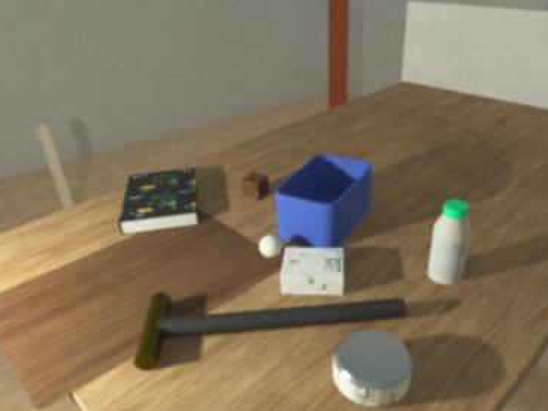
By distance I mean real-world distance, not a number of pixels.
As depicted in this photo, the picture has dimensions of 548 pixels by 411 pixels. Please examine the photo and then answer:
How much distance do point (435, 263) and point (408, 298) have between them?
0.207 feet

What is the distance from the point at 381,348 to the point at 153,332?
0.886 ft

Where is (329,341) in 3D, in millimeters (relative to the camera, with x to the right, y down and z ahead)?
(68, 167, 564)

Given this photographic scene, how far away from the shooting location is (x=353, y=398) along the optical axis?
479 millimetres

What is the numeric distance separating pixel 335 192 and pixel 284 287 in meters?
0.292

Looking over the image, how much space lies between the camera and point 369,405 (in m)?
0.473

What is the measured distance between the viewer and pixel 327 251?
26.67 inches

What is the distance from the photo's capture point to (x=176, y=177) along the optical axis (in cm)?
94.4

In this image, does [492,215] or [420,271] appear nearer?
[420,271]

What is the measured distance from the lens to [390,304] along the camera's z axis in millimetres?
578

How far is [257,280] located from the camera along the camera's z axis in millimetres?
679

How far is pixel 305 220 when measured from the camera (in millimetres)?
725

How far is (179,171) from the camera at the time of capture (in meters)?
0.968

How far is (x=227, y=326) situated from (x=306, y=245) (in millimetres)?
222

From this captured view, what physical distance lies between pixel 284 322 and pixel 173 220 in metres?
0.327

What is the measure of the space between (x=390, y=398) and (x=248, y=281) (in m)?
0.276

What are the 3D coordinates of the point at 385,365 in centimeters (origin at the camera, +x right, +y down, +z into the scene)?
(11.9, 16.9, 48.1)

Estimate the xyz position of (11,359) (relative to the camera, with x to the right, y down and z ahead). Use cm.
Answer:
(-31.7, 18.7, 57.8)

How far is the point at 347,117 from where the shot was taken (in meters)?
1.270
